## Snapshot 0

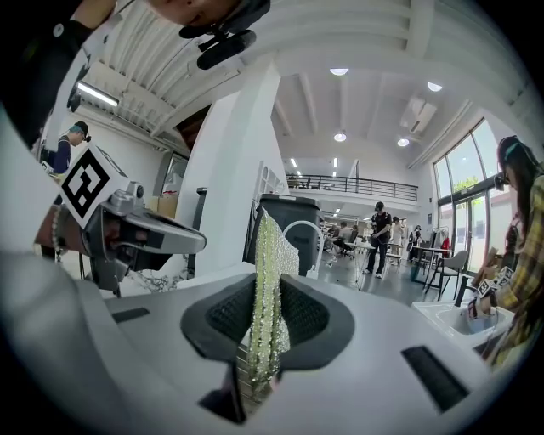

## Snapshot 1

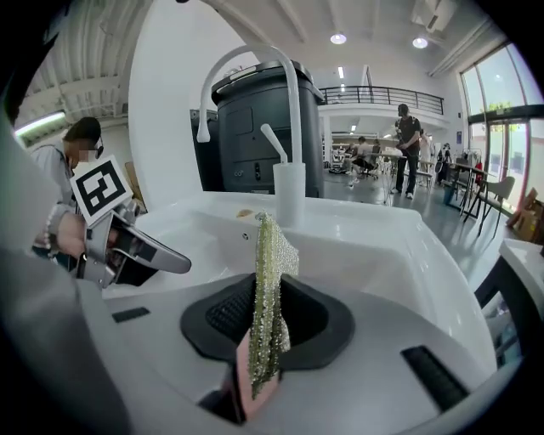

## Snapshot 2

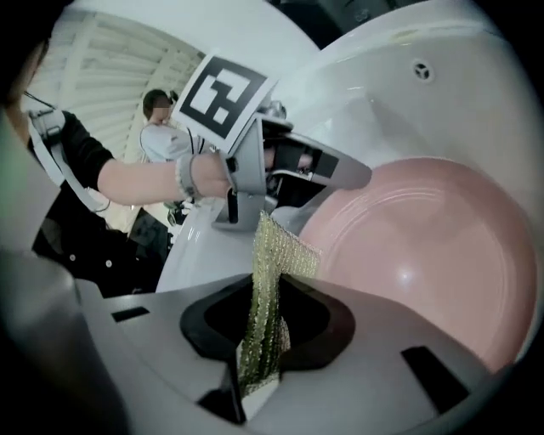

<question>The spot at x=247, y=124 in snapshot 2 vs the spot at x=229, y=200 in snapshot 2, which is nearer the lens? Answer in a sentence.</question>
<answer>The nearer one is the spot at x=247, y=124 in snapshot 2.</answer>
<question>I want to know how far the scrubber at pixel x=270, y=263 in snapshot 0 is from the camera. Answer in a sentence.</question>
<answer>The scrubber at pixel x=270, y=263 in snapshot 0 sits about 0.09 m away.</answer>
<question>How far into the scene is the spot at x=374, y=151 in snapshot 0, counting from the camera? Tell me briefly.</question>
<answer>Roughly 4.65 m.</answer>
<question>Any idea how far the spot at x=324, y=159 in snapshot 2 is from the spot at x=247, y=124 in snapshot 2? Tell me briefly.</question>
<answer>Close to 0.07 m.</answer>
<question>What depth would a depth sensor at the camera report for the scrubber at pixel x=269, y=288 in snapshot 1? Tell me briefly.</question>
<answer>Depth: 0.09 m.</answer>
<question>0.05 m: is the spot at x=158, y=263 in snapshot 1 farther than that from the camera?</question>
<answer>yes</answer>
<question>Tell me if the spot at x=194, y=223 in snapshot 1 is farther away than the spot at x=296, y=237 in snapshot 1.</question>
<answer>yes</answer>
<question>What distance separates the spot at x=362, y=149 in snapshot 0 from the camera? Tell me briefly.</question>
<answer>Close to 4.81 m.</answer>
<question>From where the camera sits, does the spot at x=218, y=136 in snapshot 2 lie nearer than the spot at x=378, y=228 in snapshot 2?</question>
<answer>yes</answer>
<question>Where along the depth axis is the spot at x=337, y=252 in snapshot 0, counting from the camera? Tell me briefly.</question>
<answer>Looks like 3.98 m.</answer>
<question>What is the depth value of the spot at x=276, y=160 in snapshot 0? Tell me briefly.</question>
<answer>Maybe 3.21 m.</answer>
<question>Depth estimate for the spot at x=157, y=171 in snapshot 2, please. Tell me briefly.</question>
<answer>Close to 0.14 m.</answer>
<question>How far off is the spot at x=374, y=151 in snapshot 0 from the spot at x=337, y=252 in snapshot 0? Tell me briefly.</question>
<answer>Estimated: 4.94 m.</answer>
